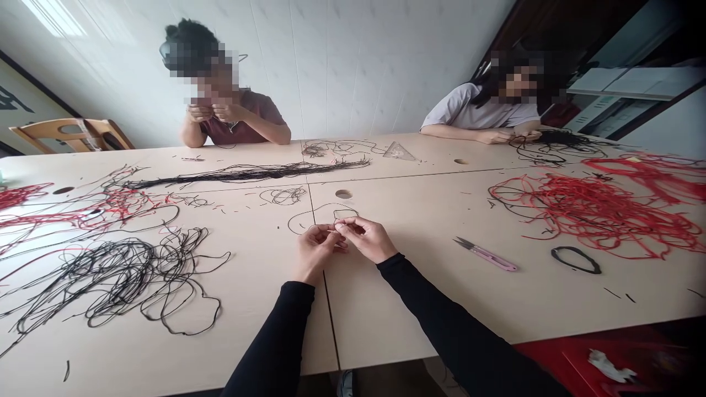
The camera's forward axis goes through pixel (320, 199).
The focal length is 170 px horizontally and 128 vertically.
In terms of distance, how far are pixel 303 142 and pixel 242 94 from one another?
374 millimetres

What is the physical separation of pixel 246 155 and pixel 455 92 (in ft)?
3.426

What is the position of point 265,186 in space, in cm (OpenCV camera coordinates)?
(-17.9, -5.6, 57.0)

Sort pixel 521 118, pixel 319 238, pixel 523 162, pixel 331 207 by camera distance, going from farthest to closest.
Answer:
1. pixel 521 118
2. pixel 523 162
3. pixel 331 207
4. pixel 319 238

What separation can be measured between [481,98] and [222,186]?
1.226 metres

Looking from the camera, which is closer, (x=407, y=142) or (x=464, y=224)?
(x=464, y=224)

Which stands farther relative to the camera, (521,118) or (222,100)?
(521,118)

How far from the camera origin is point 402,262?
0.918 ft

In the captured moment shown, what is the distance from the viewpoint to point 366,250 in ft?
0.963

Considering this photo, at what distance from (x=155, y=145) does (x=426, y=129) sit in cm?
218.3

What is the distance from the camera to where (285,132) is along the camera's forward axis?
2.741 ft

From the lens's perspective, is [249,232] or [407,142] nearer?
[249,232]

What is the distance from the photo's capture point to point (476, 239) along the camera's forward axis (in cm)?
37.8

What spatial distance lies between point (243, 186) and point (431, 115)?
101.1cm

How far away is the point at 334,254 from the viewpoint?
34.2cm

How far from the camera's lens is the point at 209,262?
1.157 ft

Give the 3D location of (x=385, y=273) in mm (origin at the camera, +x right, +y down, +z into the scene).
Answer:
(105, 158, 281)

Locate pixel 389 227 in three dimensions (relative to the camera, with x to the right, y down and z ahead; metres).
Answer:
(0.163, 0.086, 0.408)

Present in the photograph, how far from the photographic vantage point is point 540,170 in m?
0.607

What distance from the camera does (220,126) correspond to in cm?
80.8

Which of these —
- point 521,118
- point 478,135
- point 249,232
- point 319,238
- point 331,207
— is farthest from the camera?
point 521,118

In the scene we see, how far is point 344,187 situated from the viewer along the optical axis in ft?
1.817

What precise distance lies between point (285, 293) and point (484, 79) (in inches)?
51.24
